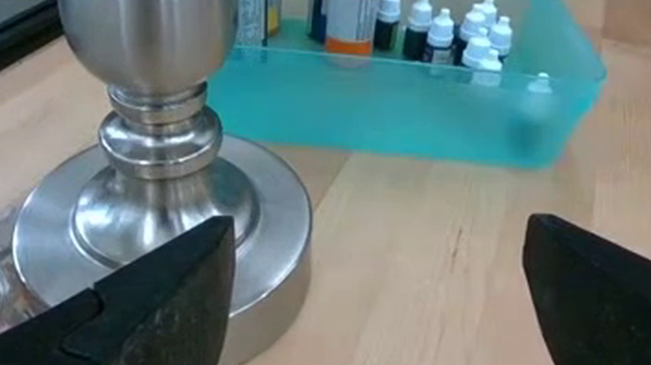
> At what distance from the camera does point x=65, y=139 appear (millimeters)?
348 millimeters
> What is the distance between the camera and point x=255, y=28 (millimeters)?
421 millimeters
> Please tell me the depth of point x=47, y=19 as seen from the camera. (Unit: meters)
0.427 meters
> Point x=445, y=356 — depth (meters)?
0.261 meters
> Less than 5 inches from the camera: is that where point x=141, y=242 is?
no
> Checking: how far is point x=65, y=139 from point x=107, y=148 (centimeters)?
14.7 centimeters
